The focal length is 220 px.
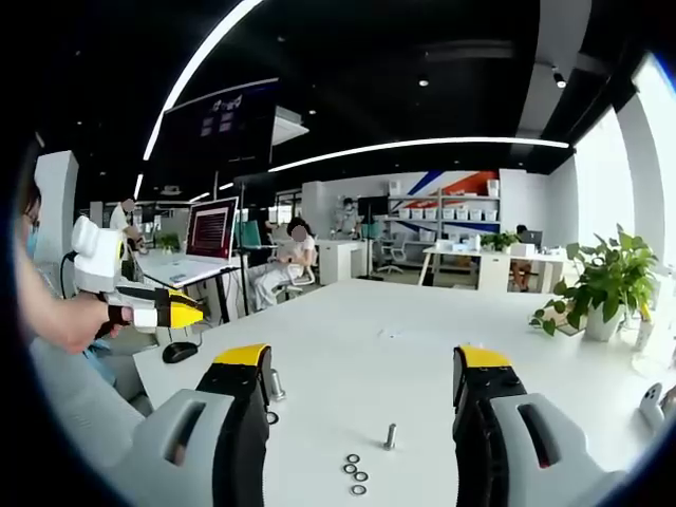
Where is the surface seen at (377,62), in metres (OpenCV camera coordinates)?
(0.236, -2.084, 1.806)

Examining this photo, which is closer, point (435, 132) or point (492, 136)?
point (492, 136)

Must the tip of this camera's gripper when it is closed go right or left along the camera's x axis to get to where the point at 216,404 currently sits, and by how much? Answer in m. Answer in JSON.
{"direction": "left", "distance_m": 0.058}

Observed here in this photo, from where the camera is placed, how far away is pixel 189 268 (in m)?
0.670

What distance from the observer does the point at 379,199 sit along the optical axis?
4.512 m

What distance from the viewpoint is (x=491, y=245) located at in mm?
3038

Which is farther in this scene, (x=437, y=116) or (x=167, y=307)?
(x=437, y=116)

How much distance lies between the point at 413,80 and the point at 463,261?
359.8 cm

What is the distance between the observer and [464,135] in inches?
129.01

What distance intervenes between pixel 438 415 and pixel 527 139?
155.52 inches

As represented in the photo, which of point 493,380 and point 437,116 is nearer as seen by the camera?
point 493,380

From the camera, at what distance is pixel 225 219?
2.511ft

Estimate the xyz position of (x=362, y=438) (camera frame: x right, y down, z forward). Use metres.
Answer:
(0.010, 0.278, 0.248)

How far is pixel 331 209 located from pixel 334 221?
1.325ft

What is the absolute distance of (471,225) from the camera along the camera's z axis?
15.902ft

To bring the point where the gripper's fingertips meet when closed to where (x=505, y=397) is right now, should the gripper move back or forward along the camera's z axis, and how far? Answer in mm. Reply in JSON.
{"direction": "back", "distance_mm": 74}

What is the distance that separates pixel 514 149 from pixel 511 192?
107.9cm

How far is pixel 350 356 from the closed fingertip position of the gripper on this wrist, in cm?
42.1

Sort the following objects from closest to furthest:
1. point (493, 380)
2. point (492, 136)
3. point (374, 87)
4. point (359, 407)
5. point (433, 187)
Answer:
1. point (493, 380)
2. point (359, 407)
3. point (374, 87)
4. point (492, 136)
5. point (433, 187)

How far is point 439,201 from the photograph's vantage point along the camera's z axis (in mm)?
5300

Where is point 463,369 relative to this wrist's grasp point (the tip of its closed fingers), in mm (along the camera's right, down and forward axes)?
(36, -4, -47)

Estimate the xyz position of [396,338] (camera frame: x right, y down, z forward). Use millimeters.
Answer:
(114, 243, 591)

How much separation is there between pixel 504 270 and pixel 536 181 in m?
3.315

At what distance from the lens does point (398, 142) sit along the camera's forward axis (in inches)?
144.81

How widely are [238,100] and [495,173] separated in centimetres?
564.5

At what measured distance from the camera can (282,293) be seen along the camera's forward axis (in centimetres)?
276.7

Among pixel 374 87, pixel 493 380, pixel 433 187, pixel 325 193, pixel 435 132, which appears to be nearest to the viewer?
pixel 493 380
